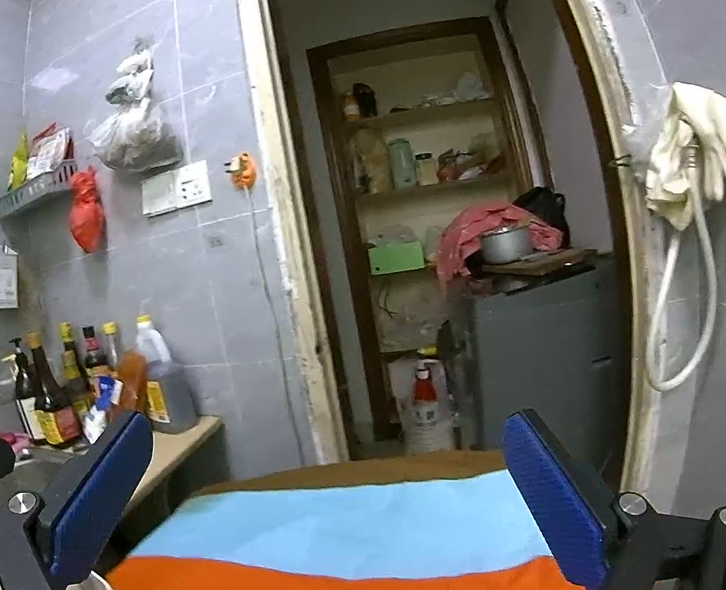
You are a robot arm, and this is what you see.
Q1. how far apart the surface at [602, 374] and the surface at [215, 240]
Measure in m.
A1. 1.131

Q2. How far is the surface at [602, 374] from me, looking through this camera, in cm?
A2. 110.7

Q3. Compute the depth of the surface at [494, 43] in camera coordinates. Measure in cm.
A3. 173.0

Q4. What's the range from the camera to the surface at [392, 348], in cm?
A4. 209.3

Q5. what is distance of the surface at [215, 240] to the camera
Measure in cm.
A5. 80.8

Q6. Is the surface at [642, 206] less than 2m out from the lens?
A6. Yes

